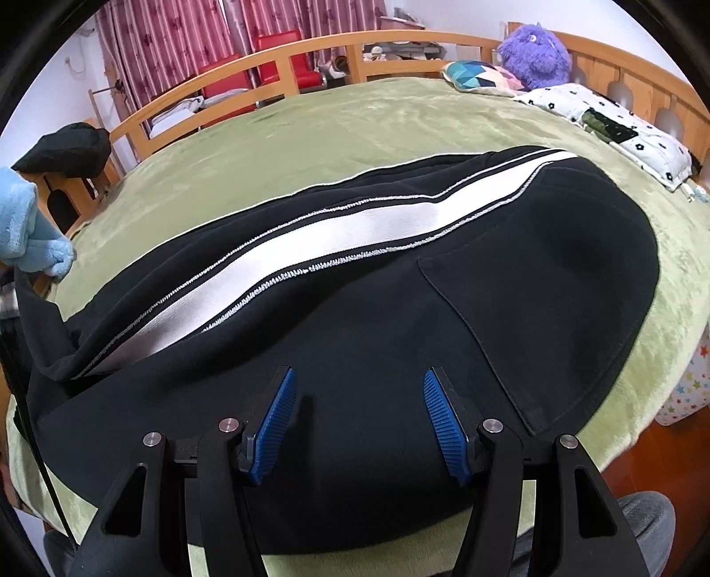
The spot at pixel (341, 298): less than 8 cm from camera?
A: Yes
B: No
B
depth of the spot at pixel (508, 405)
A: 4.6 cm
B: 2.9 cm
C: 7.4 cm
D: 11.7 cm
D
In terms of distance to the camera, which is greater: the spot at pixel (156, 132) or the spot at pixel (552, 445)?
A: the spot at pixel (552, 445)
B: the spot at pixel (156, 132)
B
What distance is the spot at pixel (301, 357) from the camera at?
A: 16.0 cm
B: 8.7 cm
A
